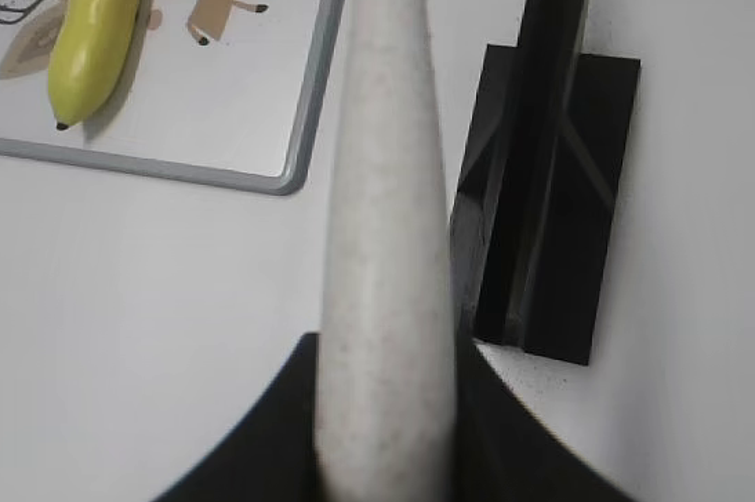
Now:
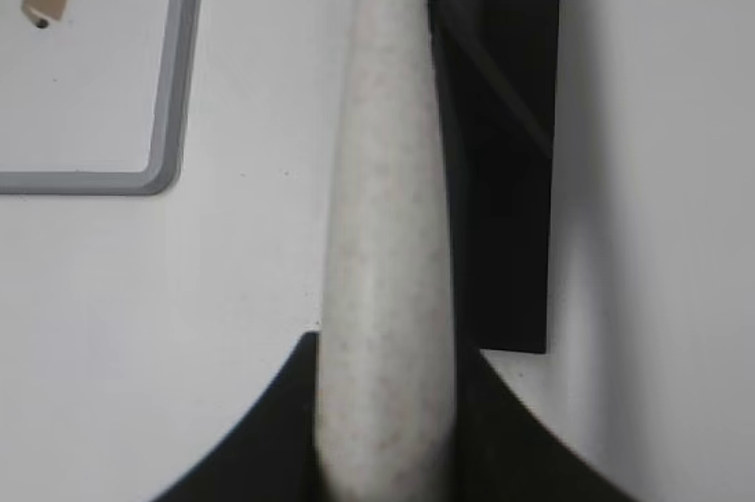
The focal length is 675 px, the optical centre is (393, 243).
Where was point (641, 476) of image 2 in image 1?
[651, 470]
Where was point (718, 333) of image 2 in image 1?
[727, 368]
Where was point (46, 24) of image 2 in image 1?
[206, 42]
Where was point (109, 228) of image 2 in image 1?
[244, 218]
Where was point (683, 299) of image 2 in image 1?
[704, 338]
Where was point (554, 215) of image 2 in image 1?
[609, 257]
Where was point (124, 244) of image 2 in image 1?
[255, 233]
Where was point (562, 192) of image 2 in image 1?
[618, 240]
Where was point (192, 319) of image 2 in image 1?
[305, 300]
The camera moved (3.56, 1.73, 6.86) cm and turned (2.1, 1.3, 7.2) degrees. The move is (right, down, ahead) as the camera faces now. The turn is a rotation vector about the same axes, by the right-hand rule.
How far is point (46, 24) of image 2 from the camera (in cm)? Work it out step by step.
Same point in image 1: (206, 42)
Lens distortion: small
With the camera's turn undone = (206, 42) rotated by (-2.1, -1.3, -7.2) degrees = (169, 93)
Shift in x = 169 − 46 = 123 px
Pixels from centre = 169 − 393 = -224 px
Depth = (focal length × move right − pixels from centre × move ahead) ÷ shift = (675 × 3.56 − (-224) × 6.86) ÷ 123 = (2403 − (-1536.64)) ÷ 123 = 3939.64 ÷ 123 = 32.0 cm
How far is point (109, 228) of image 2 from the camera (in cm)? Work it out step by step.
Same point in image 1: (244, 218)
Lens distortion: small
With the camera's turn undone = (244, 218) rotated by (-2.1, -1.3, -7.2) degrees = (228, 263)
Shift in x = 228 − 109 = 119 px
Pixels from centre = 228 − 393 = -165 px
Depth = (focal length × move right − pixels from centre × move ahead) ÷ shift = (675 × 3.56 − (-165) × 6.86) ÷ 119 = (2403 − (-1131.9)) ÷ 119 = 3534.9 ÷ 119 = 29.7 cm
